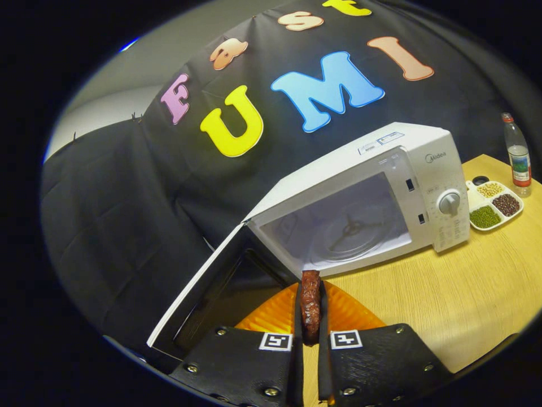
The direct distance between the open microwave door located at (209, 294) and the spot at pixel (333, 245) works out to 31.2cm.
The distance between the camera and the table located at (452, 294) comes out to 13.5cm.
The distance from the camera to the open microwave door located at (209, 294) is 21.3cm.
